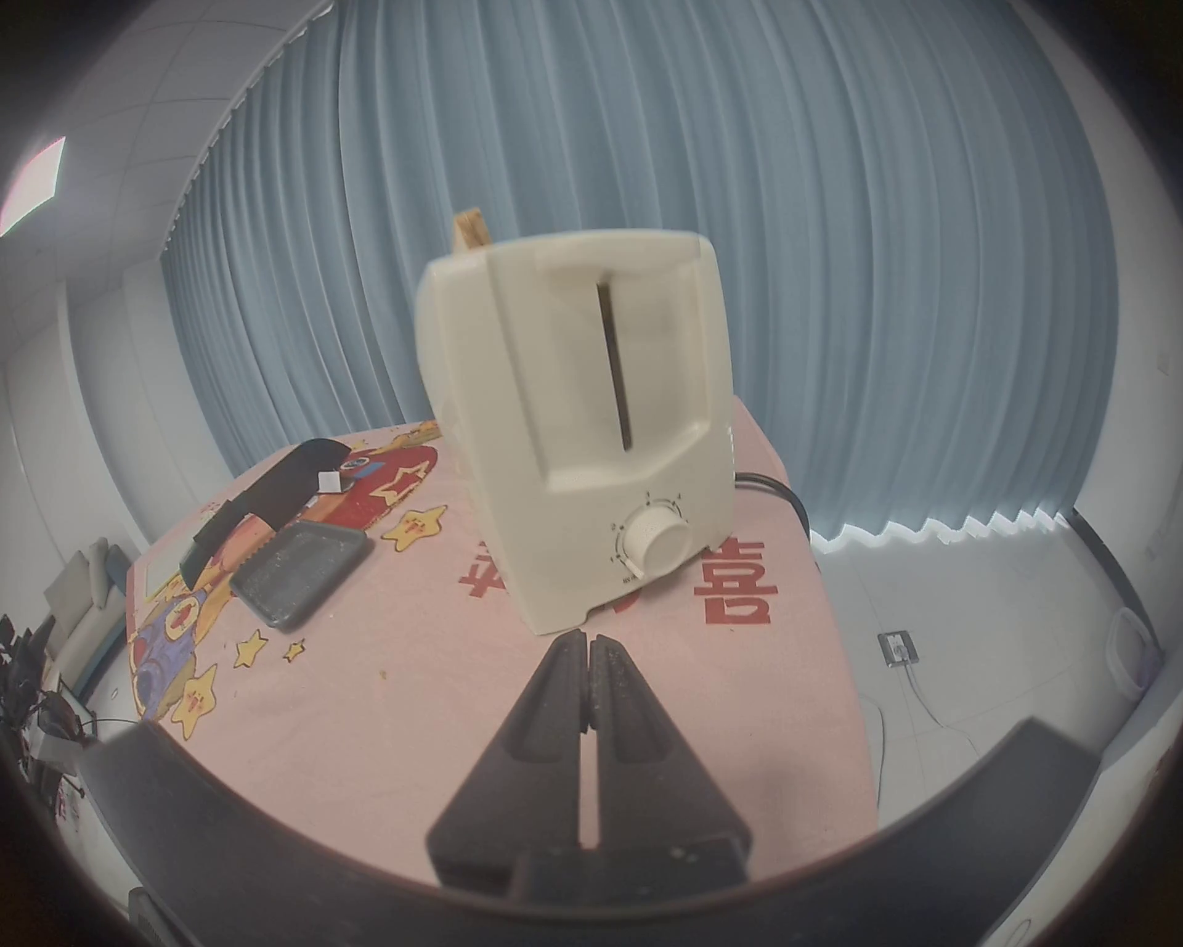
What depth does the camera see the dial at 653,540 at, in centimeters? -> 12.9 centimeters
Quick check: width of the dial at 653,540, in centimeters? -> 3.1 centimeters
